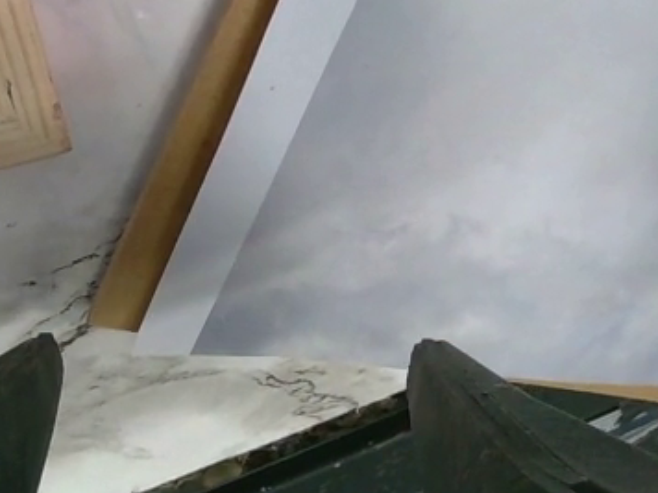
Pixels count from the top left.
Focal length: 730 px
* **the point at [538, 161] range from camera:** 18.6 centimetres
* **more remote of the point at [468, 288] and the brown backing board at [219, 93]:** the point at [468, 288]
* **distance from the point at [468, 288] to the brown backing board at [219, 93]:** 9.7 centimetres
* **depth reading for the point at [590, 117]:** 18.5 centimetres
